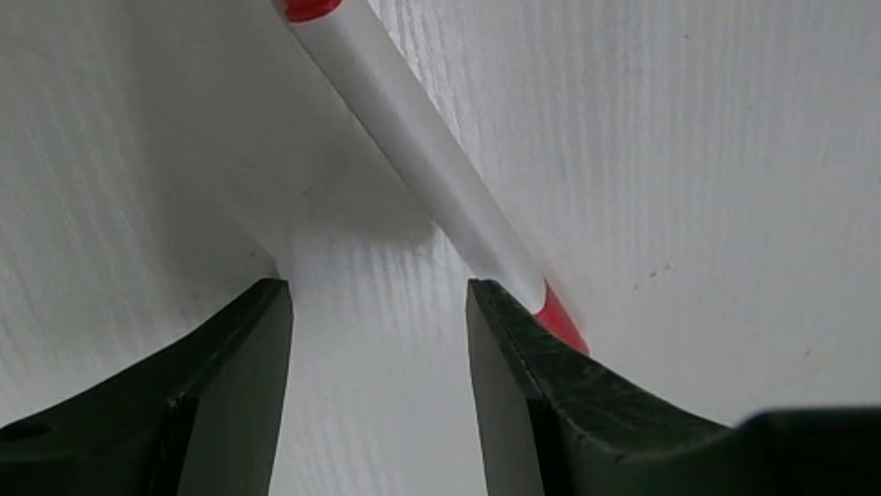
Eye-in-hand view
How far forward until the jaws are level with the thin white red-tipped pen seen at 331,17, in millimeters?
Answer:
21
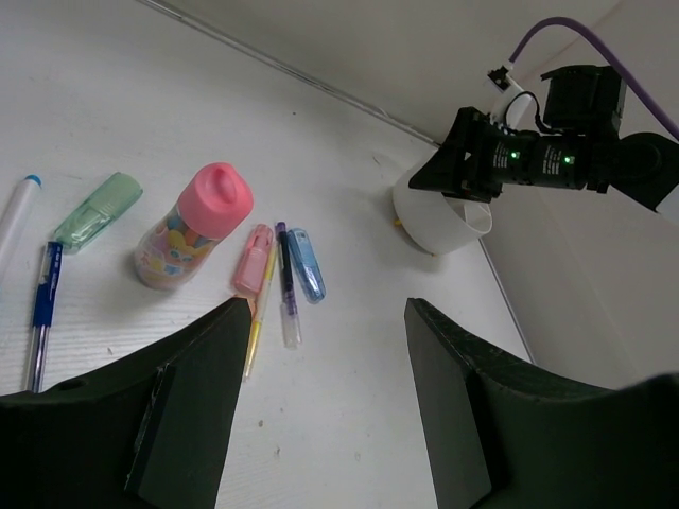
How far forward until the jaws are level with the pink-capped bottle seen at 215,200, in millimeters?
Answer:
111
